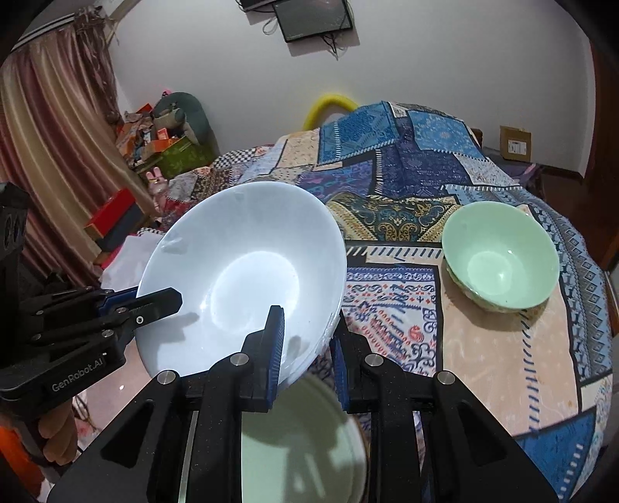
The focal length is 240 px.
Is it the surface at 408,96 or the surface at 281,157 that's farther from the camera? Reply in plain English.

Comparing the surface at 281,157 and the surface at 408,96, the more distant object is the surface at 408,96.

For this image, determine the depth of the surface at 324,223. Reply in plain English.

The surface at 324,223 has a depth from the camera of 130 millimeters.

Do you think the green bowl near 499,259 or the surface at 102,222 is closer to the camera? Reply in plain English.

The nearer to the camera, of the green bowl near 499,259 and the surface at 102,222, is the green bowl near 499,259.

